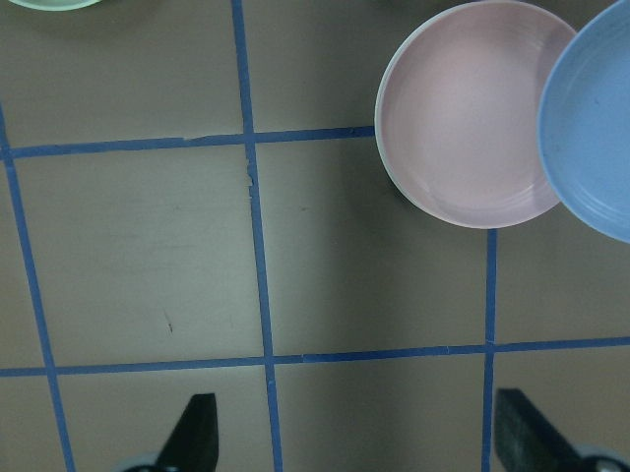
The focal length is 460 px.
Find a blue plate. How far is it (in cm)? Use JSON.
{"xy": [585, 102], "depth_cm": 38.4}
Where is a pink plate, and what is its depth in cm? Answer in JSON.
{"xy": [463, 84], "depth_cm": 43.0}
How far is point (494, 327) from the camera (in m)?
0.493
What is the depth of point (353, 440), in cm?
52.2
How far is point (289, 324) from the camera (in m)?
0.491
